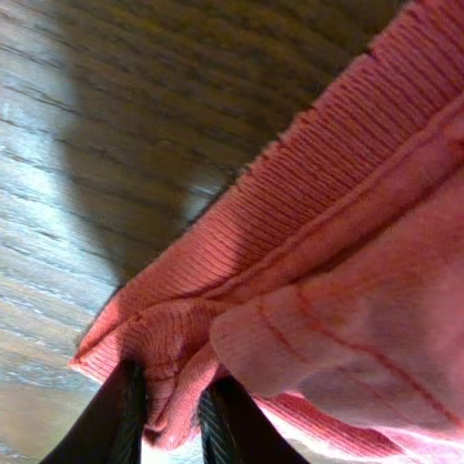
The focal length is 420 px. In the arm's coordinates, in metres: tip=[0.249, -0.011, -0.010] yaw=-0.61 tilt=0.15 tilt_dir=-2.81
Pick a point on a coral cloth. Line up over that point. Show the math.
Coral cloth: at (366, 285)
Going straight down, the gripper lands at: (166, 381)
Error right in the picture ≈ 0.034 m
Error up in the picture ≈ 0.036 m
Picture right, in the arm's axes = (cos(yaw), sin(yaw)) = (cos(-0.61), sin(-0.61)) = (0.820, -0.573)
Picture up, in the arm's axes = (-sin(yaw), cos(yaw)) = (0.573, 0.820)
Move = error right × picture right + error up × picture up = 0.034 × (0.820, -0.573) + 0.036 × (0.573, 0.820) = (0.049, 0.010) m
New position = tip + move = (0.249, -0.011) + (0.049, 0.010) = (0.298, -0.001) m
Distance to move = √(0.049² + 0.010²) = 0.050 m
Lined up already (within 0.02 m)? 0.050 ≥ 0.02, so no
